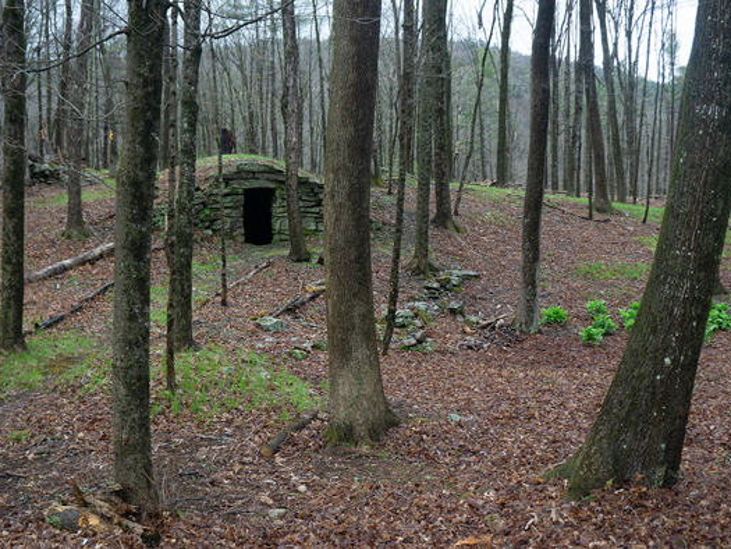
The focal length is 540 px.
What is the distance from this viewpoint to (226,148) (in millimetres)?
19810

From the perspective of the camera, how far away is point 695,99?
11.8ft

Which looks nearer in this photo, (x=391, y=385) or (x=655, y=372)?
(x=655, y=372)

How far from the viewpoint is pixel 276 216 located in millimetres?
16085

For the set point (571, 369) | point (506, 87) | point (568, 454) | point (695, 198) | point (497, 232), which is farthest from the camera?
point (506, 87)

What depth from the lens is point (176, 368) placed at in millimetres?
6830

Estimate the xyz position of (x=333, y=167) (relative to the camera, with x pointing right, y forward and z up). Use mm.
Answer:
(-324, 5332, 1063)

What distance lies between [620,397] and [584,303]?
9510 millimetres

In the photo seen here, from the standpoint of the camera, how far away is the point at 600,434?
3.90 m

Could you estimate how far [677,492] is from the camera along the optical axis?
3665 millimetres

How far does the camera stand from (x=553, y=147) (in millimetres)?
23209

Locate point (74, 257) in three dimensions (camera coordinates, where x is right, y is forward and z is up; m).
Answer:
(-7.24, 13.06, 0.43)

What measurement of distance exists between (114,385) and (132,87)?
1973 millimetres

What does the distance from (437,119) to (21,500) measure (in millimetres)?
14275

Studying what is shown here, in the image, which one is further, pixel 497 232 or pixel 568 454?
pixel 497 232

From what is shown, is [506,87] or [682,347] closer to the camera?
[682,347]

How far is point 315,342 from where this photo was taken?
30.3ft

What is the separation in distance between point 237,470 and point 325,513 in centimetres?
111

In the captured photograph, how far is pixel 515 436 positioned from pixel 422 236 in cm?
771

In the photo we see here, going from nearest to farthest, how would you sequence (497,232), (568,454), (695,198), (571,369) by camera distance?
(695,198), (568,454), (571,369), (497,232)

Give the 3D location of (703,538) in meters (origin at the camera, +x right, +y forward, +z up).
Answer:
(1.94, 3.15, -1.52)

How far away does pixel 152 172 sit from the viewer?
11.4 ft

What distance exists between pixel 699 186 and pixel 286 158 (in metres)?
11.0
